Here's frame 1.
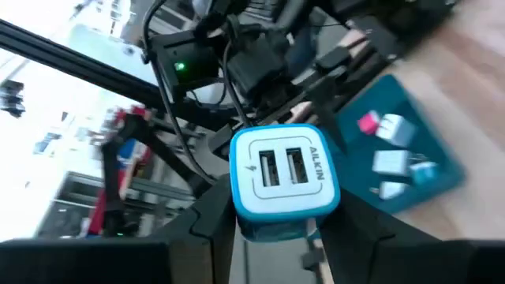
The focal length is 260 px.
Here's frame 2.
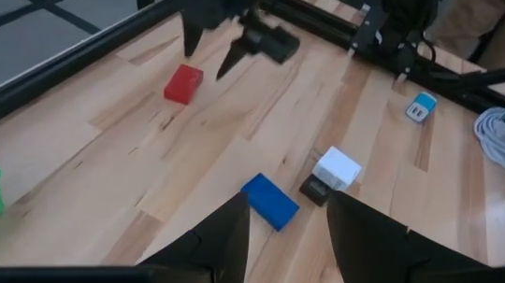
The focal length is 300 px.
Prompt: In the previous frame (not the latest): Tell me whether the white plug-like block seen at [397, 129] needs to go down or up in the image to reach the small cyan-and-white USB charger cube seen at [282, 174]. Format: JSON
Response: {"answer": "down"}

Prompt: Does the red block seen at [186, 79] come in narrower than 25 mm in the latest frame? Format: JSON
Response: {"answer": false}

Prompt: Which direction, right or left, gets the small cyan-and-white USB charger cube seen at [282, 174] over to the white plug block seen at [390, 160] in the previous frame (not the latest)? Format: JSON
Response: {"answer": "right"}

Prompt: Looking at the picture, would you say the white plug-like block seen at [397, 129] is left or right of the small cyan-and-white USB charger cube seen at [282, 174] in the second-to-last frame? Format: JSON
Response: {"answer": "right"}

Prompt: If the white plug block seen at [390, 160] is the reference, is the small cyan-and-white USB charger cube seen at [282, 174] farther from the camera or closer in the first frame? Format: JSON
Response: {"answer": "closer"}

